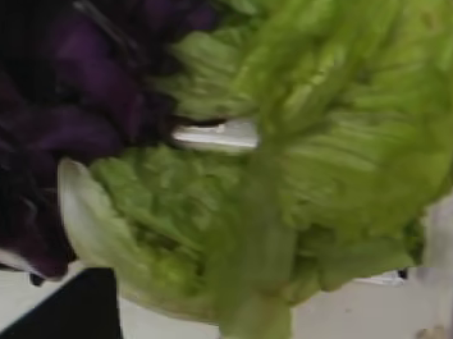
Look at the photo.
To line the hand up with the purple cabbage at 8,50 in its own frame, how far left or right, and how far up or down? Shift 7.6 centimetres left and 3.7 centimetres up.
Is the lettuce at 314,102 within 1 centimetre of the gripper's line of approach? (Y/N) N
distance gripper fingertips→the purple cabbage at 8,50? That's about 10.5 centimetres.
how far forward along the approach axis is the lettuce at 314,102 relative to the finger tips That'd be 6.0 centimetres.
